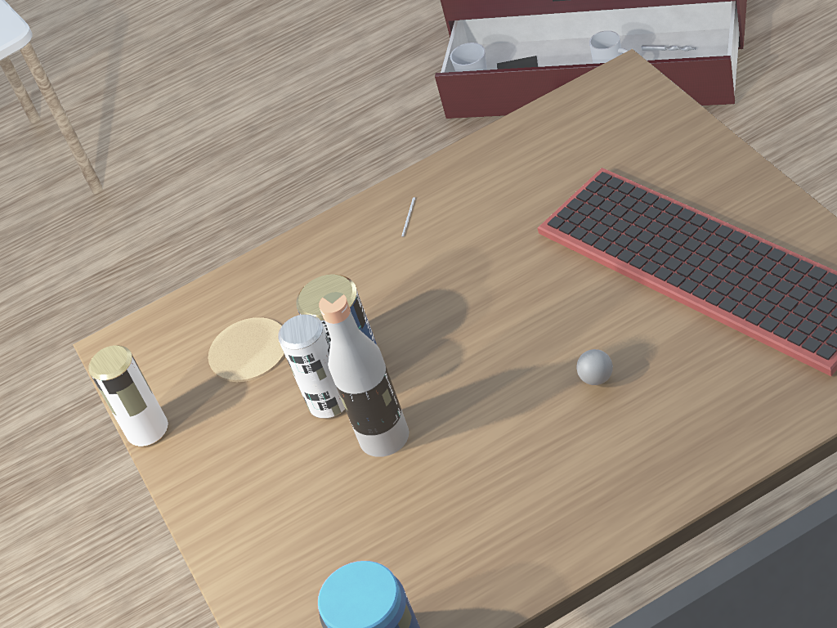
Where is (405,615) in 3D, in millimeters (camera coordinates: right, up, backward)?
(-13, -298, -1522)

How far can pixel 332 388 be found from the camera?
1.799 m

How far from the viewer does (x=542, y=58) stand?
3.558 m

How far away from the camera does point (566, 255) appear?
6.332 ft

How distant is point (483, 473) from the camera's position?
1.727m

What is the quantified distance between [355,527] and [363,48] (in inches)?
87.52

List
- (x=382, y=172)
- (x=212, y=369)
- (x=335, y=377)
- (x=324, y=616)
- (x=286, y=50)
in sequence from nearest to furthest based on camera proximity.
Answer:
(x=324, y=616), (x=335, y=377), (x=212, y=369), (x=382, y=172), (x=286, y=50)

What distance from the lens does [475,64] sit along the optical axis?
11.250 feet

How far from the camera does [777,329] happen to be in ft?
5.744

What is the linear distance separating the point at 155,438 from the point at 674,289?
649 millimetres

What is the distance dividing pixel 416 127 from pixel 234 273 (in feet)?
4.995

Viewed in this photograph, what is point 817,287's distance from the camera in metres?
1.780

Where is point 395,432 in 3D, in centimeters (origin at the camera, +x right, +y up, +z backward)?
(-2.7, -13.6, -175.7)

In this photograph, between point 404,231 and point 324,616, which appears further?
point 404,231

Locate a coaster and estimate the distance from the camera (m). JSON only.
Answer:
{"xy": [246, 350], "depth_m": 1.936}

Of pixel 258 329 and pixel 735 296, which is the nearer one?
pixel 735 296

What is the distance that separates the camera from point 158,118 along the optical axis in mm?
3747

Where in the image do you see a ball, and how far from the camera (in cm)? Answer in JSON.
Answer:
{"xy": [594, 367], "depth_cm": 174.8}

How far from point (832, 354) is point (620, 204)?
0.363 meters
